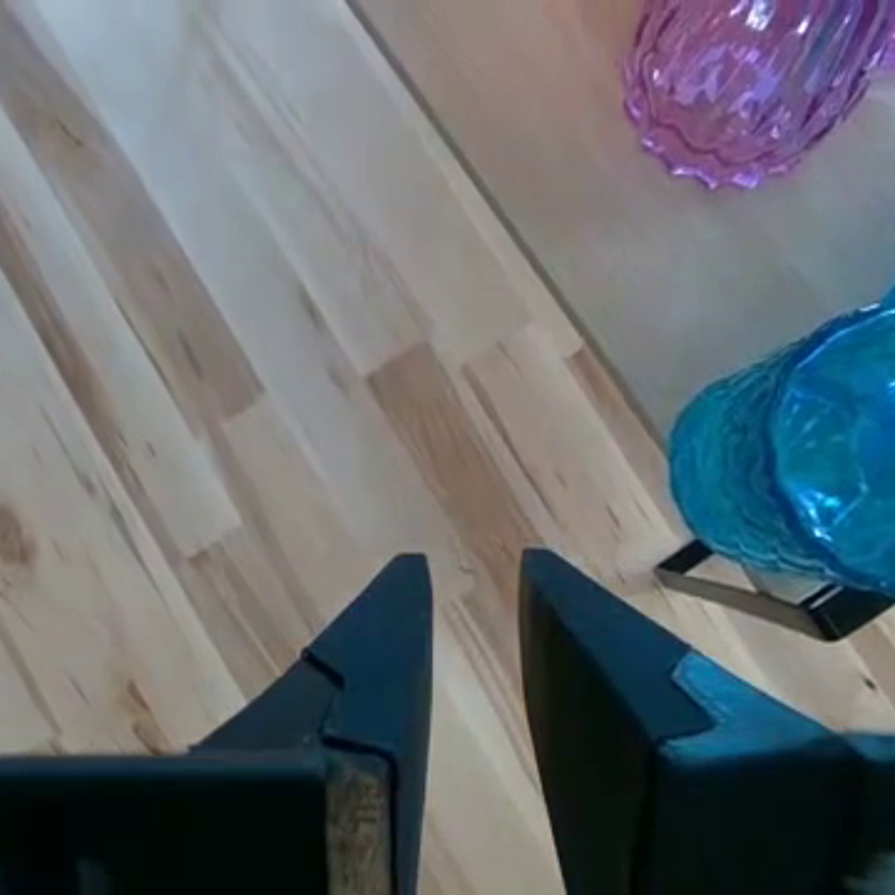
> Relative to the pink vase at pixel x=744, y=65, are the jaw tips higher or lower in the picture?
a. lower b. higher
a.
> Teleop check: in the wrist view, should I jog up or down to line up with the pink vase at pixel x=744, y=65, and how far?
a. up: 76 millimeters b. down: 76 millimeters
a.
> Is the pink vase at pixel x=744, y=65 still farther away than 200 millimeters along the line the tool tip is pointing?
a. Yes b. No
b.
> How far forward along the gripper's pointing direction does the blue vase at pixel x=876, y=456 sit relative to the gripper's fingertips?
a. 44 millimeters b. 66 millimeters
a.
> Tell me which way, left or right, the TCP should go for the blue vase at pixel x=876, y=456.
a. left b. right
b.
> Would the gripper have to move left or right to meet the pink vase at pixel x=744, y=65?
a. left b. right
b.
